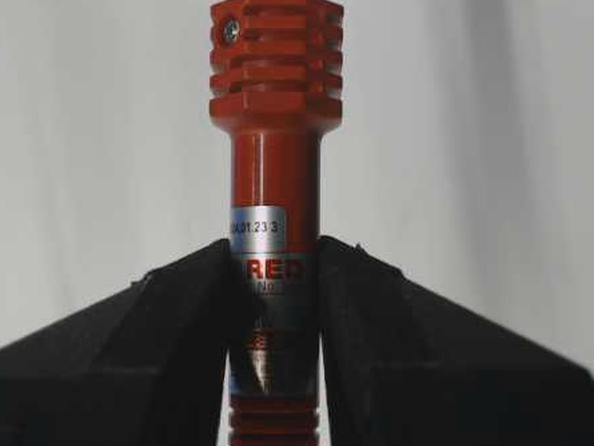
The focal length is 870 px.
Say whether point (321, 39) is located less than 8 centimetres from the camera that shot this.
no
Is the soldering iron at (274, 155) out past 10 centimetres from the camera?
yes
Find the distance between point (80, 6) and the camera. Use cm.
25.1 centimetres
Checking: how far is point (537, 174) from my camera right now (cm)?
26.9 centimetres
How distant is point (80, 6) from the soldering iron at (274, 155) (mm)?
125 millimetres
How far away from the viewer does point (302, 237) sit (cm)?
15.4 centimetres
